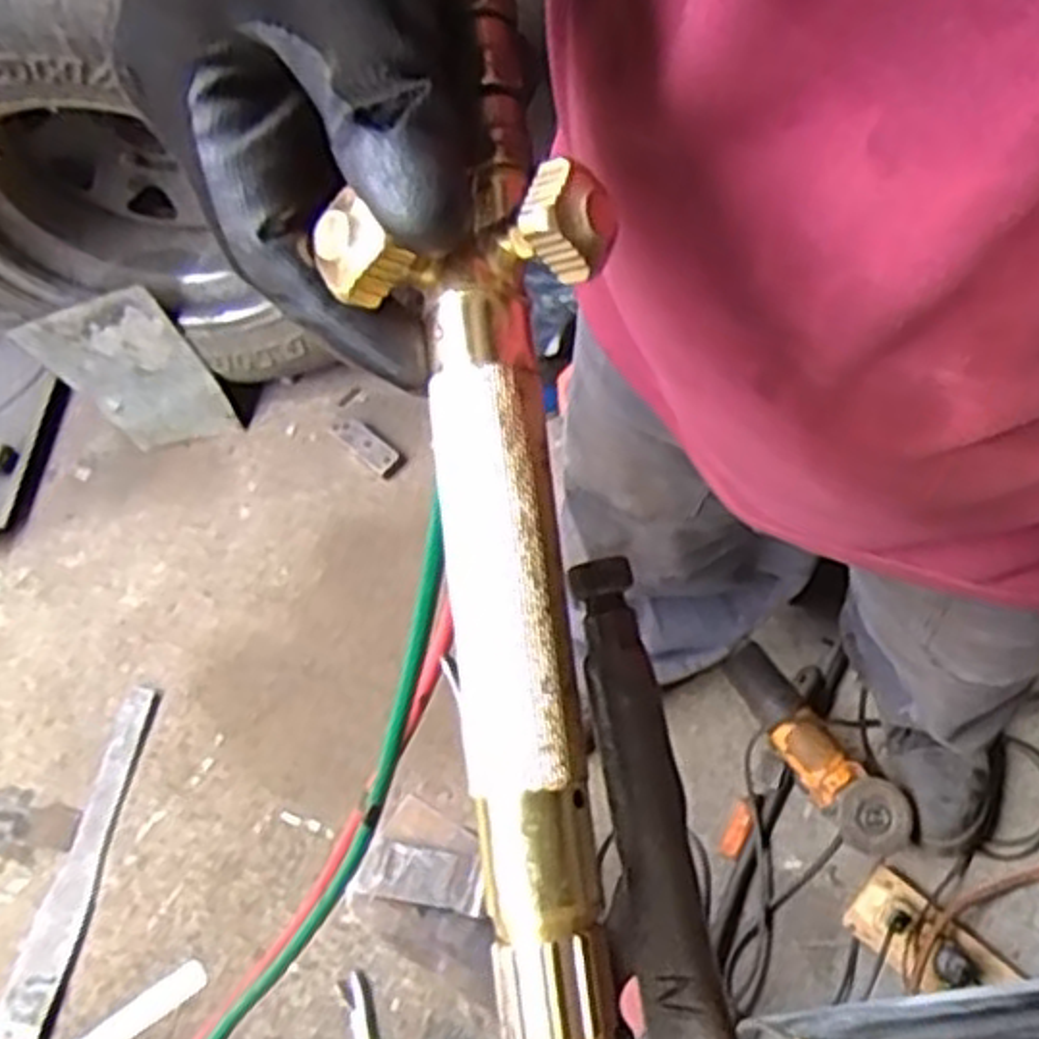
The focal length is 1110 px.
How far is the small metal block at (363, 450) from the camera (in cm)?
158.8
